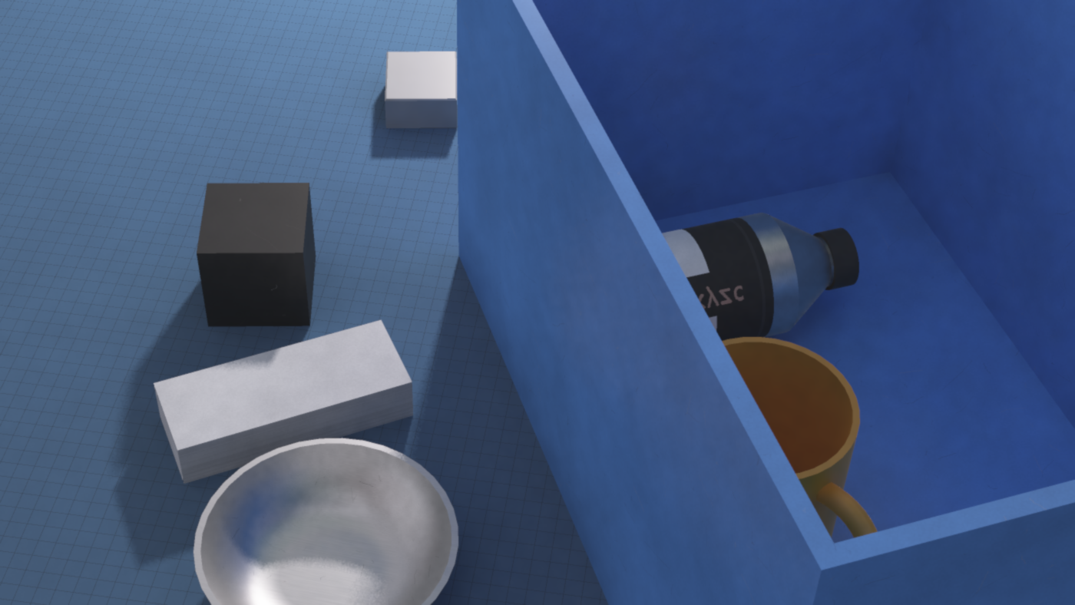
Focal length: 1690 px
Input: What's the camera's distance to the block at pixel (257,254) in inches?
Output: It's 32.6 inches away.
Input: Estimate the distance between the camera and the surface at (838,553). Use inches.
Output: It's about 19.8 inches away.
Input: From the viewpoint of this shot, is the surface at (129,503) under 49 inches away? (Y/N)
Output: Y
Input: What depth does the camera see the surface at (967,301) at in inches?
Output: 34.9 inches from the camera.
